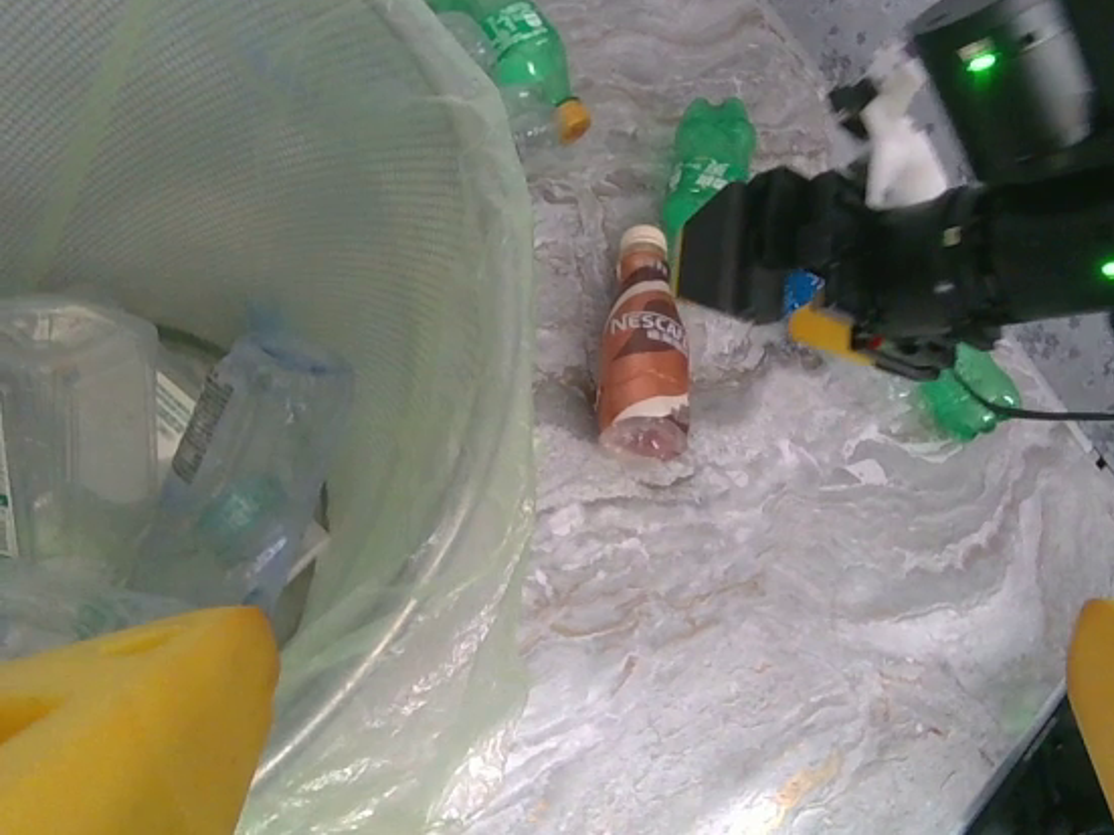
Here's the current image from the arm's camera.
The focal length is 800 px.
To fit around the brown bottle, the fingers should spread 5.3 cm.
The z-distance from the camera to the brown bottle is 46.5 cm.
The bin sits 24.4 cm from the camera.
